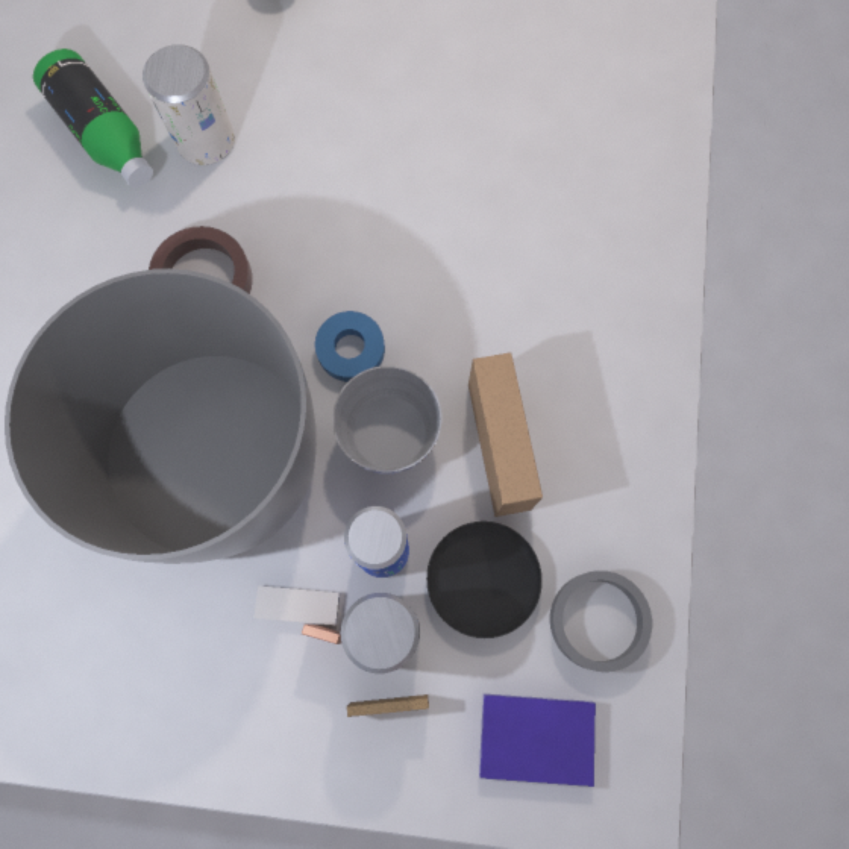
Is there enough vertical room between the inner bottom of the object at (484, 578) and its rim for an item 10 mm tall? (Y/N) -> Y.
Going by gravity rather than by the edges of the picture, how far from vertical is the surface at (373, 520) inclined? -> Approx. 90°.
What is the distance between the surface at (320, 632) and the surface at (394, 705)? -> Approx. 94 mm.
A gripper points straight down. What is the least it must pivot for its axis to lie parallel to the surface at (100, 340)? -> Approx. 4°.
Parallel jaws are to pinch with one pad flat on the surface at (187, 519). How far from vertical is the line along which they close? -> Approx. 0°.
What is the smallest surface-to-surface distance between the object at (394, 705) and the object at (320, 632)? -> Approx. 55 mm.
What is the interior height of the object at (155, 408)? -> Approx. 178 mm.
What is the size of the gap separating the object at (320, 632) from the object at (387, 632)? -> Approx. 6 mm.
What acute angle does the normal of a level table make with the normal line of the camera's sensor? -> Approx. 14°.
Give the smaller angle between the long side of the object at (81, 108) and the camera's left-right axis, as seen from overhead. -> Approx. 52°.
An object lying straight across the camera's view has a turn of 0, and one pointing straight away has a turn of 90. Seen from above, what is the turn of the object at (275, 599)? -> Approx. 5°.
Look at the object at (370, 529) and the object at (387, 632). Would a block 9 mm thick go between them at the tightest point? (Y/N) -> Y.
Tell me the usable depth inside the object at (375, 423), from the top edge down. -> Approx. 58 mm.
